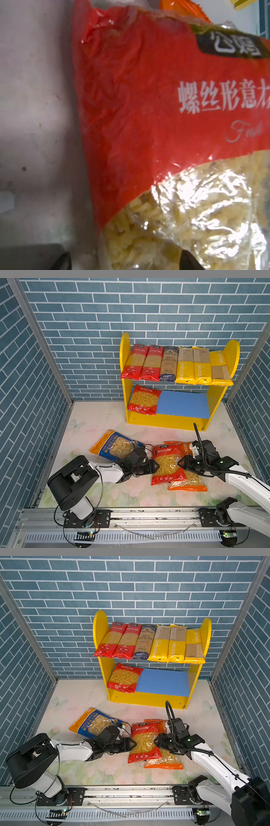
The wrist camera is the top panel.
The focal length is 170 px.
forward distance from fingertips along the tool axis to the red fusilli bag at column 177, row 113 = 1.9 cm
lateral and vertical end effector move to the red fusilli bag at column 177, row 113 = 2.6 cm right, 7.0 cm up
